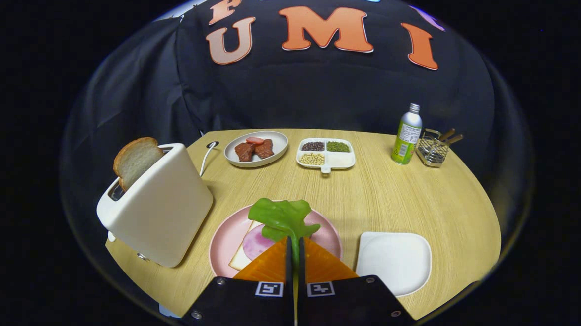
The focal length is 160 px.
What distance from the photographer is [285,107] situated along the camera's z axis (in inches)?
28.01

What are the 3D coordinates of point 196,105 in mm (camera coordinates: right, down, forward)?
(-573, -410, 817)

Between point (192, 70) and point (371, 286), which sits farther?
point (192, 70)

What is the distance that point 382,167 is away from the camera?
38.6cm

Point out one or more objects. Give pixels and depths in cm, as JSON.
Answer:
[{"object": "leafy greens", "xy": [283, 217], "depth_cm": 15.5}, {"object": "bread", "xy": [241, 259], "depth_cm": 18.0}, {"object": "divided dish", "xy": [326, 153], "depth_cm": 43.1}, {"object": "white tray", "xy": [397, 258], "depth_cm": 16.6}, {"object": "pink plate", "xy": [221, 244], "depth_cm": 20.5}, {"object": "toaster", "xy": [160, 207], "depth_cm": 17.0}]

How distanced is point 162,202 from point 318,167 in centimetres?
33.2

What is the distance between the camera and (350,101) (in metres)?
0.602

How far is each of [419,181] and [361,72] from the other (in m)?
0.504

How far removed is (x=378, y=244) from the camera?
0.197 m

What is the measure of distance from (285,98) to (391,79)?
0.475 metres

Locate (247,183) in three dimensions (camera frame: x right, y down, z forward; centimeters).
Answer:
(-10.3, 5.3, 37.1)

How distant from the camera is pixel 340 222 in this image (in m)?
0.256

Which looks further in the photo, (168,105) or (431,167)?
(168,105)

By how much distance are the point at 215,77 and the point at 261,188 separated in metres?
0.783

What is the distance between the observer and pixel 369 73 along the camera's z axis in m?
0.493

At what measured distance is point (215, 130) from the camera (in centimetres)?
95.4

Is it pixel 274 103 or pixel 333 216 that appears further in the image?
pixel 274 103

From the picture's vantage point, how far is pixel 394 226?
22.6 centimetres
